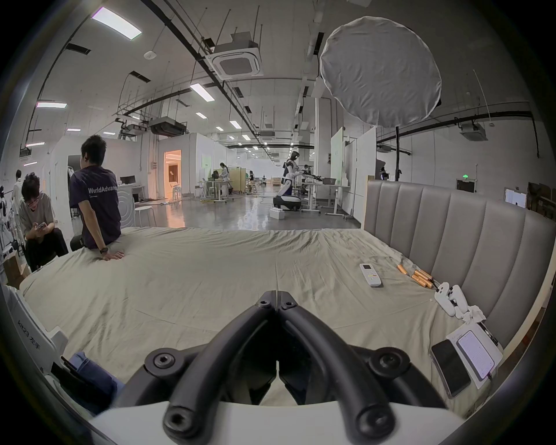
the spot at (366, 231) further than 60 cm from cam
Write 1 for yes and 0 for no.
1

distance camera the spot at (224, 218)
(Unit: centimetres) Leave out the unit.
352.0

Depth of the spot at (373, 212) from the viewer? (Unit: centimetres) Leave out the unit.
91.9

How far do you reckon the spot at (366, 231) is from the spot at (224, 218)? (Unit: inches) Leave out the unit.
121.7

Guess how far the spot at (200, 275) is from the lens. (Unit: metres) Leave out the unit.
0.523

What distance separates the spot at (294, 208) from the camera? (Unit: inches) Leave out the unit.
161.5

